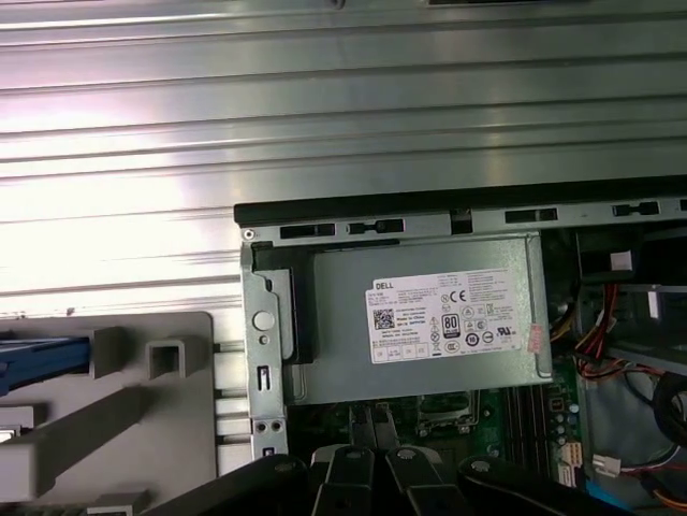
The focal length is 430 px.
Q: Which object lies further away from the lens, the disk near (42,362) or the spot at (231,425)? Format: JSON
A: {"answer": "spot at (231,425)"}
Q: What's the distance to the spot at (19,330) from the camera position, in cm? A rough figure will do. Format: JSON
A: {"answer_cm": 36}
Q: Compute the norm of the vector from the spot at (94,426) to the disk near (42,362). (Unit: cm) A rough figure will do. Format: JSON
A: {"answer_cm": 6}
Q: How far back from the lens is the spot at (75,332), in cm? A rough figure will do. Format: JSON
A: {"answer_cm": 32}
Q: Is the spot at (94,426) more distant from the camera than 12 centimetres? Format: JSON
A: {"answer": true}
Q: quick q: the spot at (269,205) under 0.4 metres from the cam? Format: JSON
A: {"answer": true}
